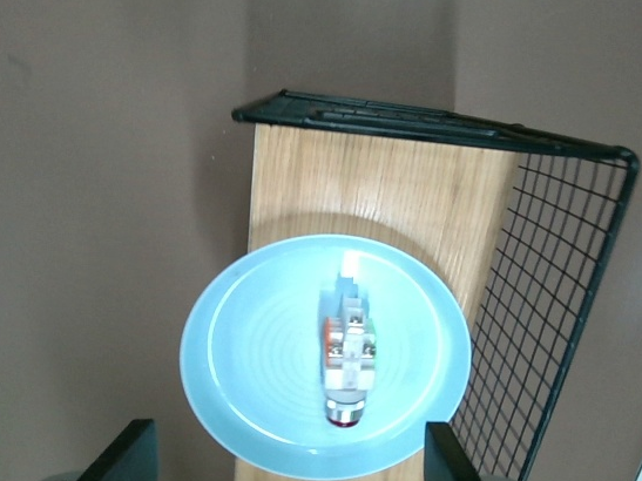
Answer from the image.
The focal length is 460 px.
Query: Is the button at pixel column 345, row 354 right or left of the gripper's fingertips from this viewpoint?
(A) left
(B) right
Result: B
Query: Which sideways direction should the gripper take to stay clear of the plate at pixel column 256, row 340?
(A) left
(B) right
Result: B
